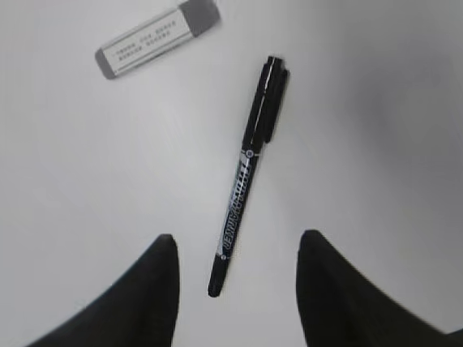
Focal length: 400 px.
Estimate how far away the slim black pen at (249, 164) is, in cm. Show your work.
True span: about 13.9 cm
Edges: (214, 297), (279, 57)
Span in the image = sqrt((279 - 214)^2 + (297 - 57)^2) = 249 px
Distance from the camera = focal length * true span / span in the image = 400 * 13.9 / 249 = 22.3 cm
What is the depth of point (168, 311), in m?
0.105
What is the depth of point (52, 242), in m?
0.236
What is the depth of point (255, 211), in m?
0.226
